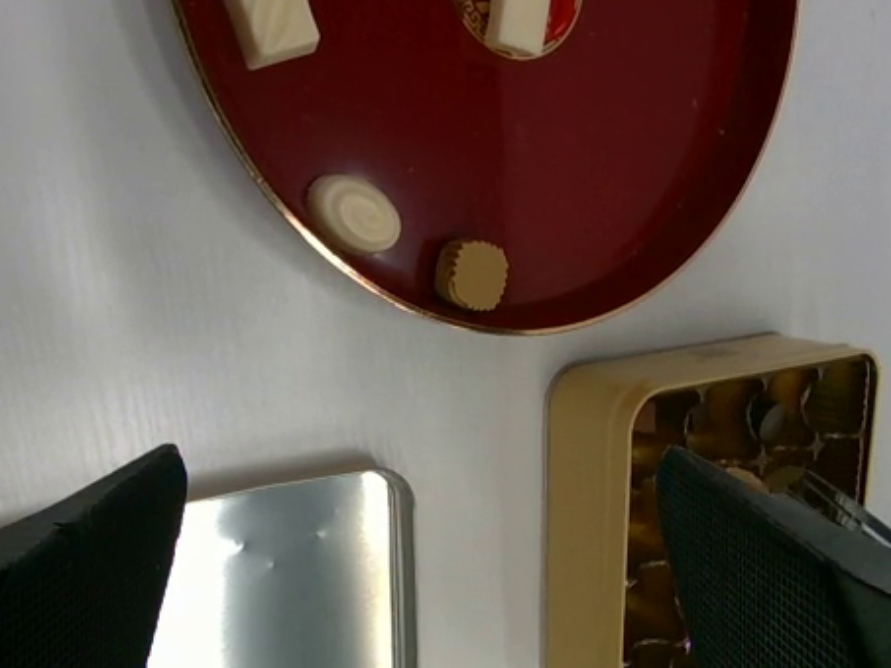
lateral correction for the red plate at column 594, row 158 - right
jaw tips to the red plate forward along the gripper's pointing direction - 222 mm
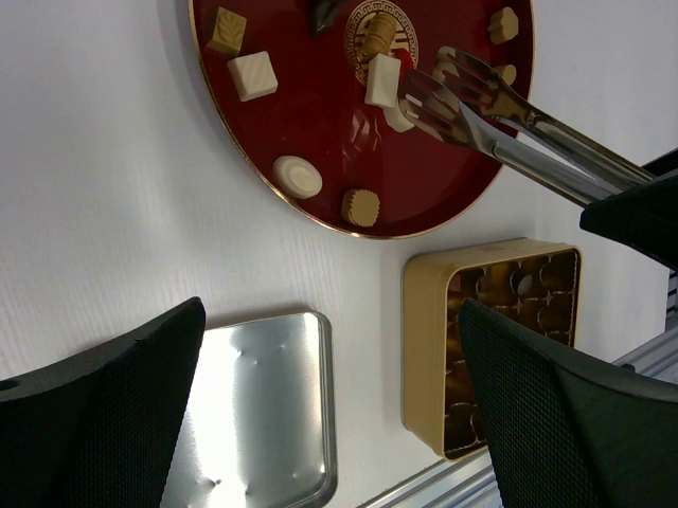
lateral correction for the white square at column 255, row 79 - left
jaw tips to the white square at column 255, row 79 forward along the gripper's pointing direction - 182 mm
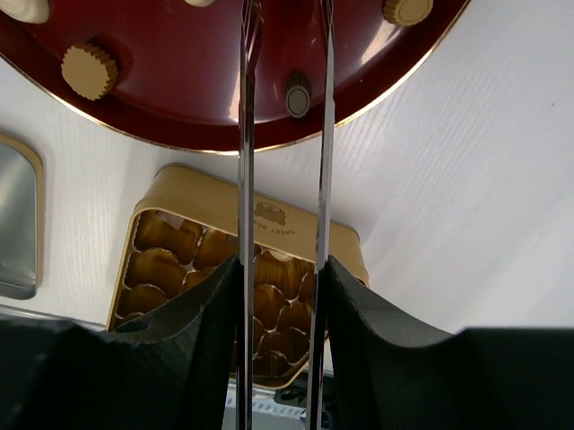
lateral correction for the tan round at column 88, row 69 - left
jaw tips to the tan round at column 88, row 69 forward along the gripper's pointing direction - 115 mm
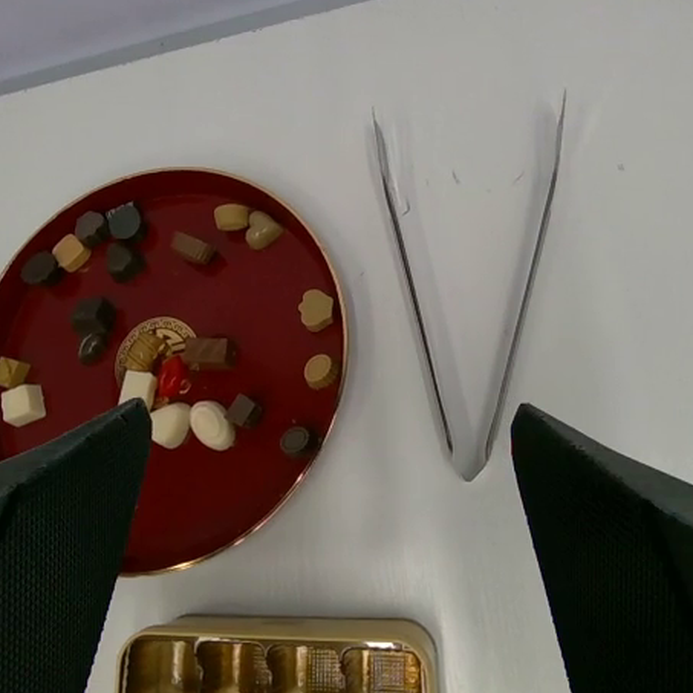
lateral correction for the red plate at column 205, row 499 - left
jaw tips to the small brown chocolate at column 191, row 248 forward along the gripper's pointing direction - 258 mm
